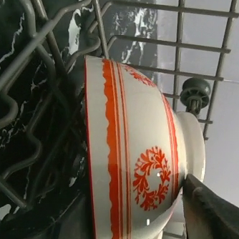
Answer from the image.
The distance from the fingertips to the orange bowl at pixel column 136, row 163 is 3.9 cm.
